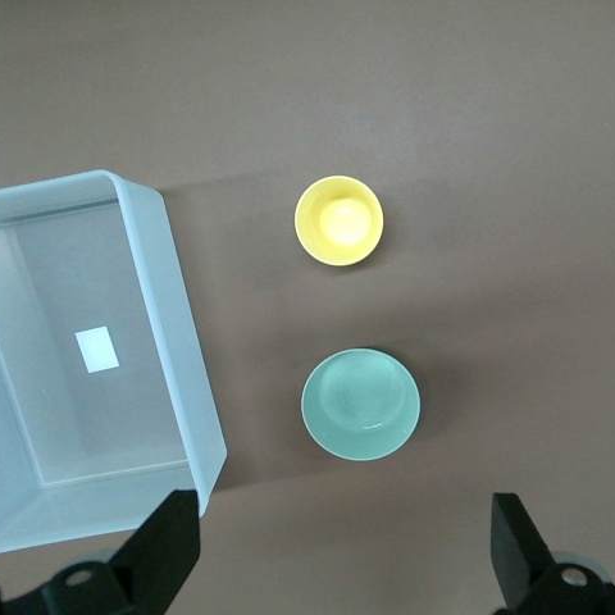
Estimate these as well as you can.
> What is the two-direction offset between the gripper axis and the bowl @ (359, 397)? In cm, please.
left by 1.2, then down by 6.4
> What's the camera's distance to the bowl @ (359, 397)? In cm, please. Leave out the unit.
54.7
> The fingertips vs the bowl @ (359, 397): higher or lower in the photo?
lower
